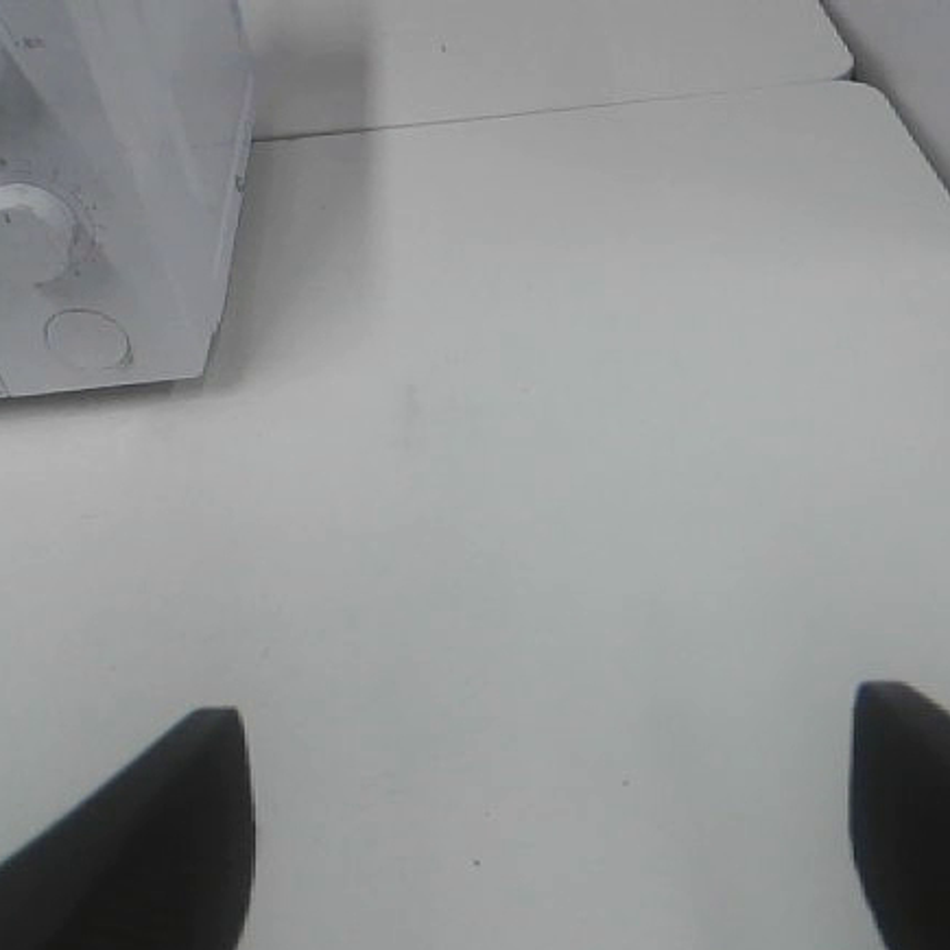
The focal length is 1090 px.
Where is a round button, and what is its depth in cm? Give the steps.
Position in the image: (27, 228)
Edges: (15, 279), (36, 185)
Span in the image = √((36 - 15)² + (279 - 185)²) = 96 px
Real span ≈ 4.0 cm
Distance from the camera = focal length · real span / span in the image = 1090 · 4.0 / 96 = 45.4 cm
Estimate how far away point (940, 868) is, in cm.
9.9
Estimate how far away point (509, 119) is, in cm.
71.5
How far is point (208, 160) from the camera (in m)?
0.577
